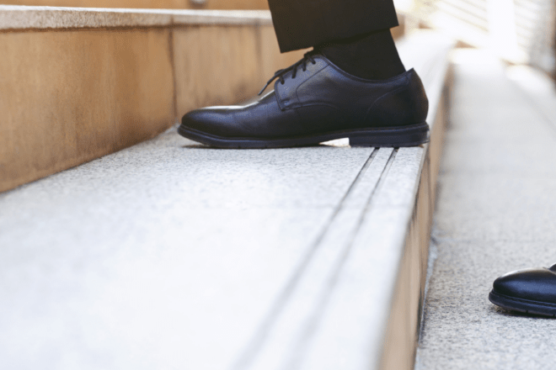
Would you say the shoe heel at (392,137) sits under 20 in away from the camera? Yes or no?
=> No
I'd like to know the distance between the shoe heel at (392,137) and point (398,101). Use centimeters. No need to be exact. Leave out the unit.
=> 4
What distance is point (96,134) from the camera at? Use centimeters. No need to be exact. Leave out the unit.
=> 111
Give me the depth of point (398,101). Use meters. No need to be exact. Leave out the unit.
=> 1.13
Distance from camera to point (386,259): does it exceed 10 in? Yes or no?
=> Yes
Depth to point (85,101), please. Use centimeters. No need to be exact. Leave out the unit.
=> 109
